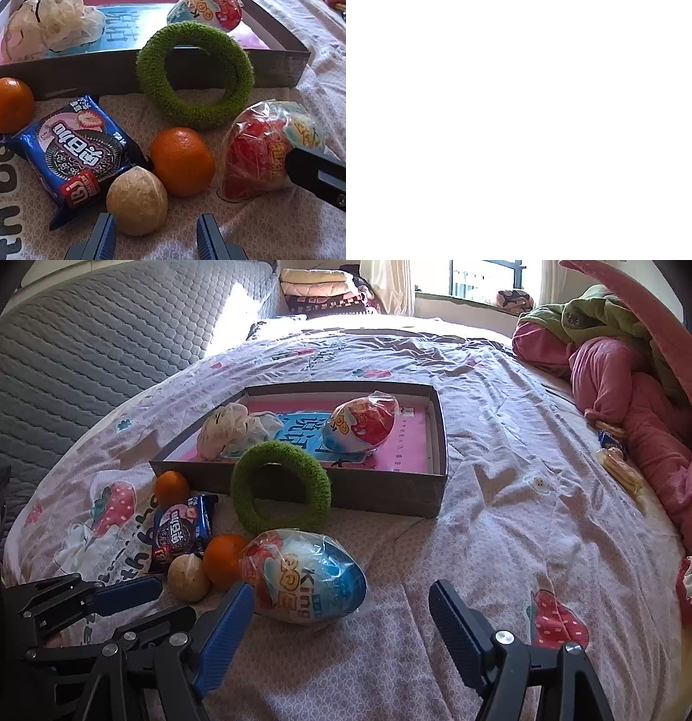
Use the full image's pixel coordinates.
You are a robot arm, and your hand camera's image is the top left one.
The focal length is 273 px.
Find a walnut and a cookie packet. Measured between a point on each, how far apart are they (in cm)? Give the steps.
Walnut: at (137, 201), depth: about 12.8 cm
Cookie packet: at (75, 151), depth: about 14.1 cm
Offset across the image: about 4.1 cm
Depth offset = 14.1 - 12.8 = 1.3 cm
Distance = sqrt(offset across the image^2 + depth offset^2) = sqrt(4.1^2 + 1.3^2) = 4.3 cm
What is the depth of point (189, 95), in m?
0.205
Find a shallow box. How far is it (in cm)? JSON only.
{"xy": [58, 76], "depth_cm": 17.5}
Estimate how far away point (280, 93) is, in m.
0.218
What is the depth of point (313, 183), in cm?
10.7
